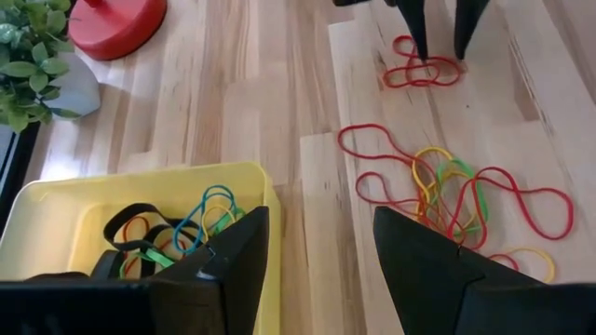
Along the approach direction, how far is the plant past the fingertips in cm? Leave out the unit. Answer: 23.2
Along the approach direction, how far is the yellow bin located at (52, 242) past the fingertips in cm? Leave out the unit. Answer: 17.2
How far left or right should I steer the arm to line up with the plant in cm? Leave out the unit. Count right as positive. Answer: -28.1
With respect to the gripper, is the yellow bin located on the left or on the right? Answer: left
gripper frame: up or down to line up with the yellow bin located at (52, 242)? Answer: down
